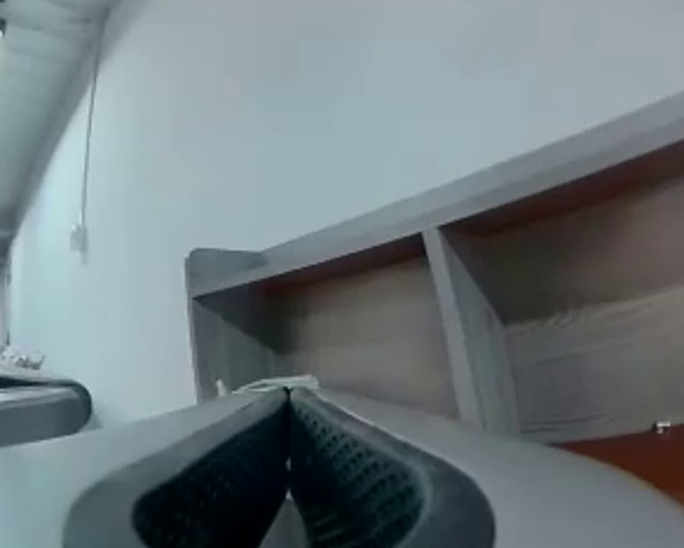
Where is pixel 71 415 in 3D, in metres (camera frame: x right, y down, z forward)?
(-0.121, 0.070, 0.133)

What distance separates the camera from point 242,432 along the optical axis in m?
0.087

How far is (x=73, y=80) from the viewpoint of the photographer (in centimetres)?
159.3

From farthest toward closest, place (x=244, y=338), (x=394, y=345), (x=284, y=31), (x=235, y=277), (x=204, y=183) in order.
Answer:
1. (x=204, y=183)
2. (x=284, y=31)
3. (x=244, y=338)
4. (x=394, y=345)
5. (x=235, y=277)

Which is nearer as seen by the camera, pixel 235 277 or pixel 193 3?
pixel 235 277

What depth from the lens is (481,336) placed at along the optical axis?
266 mm

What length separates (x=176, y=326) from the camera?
69.4 centimetres

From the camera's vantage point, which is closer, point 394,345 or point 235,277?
point 235,277

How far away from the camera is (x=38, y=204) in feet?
6.235

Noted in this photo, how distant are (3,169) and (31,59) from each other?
156.6cm

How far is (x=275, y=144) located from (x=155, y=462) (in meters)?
0.518

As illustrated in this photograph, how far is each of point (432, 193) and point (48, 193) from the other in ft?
7.698

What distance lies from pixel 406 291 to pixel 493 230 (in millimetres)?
122

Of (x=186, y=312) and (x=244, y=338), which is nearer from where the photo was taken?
(x=244, y=338)

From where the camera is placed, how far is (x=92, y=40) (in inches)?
55.62

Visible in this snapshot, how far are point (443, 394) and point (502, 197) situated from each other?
233 mm

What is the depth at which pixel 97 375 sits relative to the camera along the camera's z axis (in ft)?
3.318

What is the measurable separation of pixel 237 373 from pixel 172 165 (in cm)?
52.9

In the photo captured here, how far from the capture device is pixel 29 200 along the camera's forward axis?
2.212 metres

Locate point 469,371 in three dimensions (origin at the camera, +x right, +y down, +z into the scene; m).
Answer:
(0.083, 0.064, 0.228)

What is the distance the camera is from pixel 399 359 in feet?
1.309

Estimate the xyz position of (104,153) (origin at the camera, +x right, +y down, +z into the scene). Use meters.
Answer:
(-0.847, -0.416, 1.046)

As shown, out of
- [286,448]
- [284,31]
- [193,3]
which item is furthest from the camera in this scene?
[193,3]
